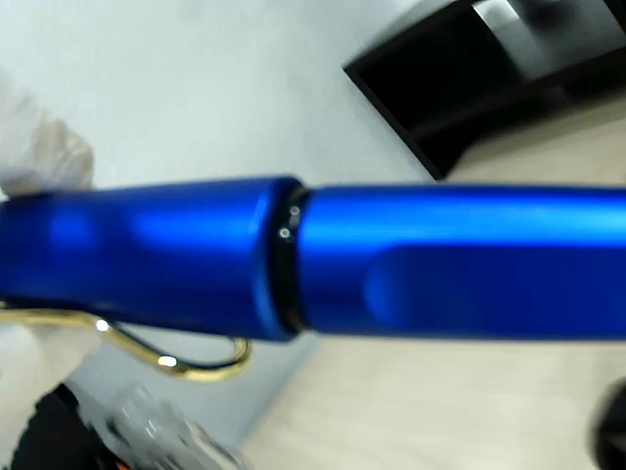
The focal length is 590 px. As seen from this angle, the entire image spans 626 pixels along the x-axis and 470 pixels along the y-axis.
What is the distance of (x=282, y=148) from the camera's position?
385mm

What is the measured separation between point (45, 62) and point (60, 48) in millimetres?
14

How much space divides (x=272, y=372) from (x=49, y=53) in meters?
0.26

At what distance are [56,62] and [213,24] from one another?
0.382ft

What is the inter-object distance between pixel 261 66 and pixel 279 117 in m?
0.04

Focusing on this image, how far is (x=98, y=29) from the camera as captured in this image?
328 mm

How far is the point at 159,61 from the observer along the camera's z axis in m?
0.35

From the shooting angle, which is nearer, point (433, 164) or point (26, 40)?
point (26, 40)

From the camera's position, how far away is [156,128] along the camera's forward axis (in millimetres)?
344

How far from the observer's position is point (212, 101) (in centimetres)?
36.5

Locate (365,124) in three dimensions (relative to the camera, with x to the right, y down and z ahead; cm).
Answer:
(1.9, -9.1, 42.1)

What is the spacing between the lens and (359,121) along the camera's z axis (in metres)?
0.42

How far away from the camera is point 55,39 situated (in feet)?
1.02

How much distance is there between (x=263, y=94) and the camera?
383 mm

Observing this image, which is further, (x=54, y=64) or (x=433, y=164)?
(x=433, y=164)

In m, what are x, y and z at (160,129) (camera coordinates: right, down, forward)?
(-0.113, -0.075, 0.346)
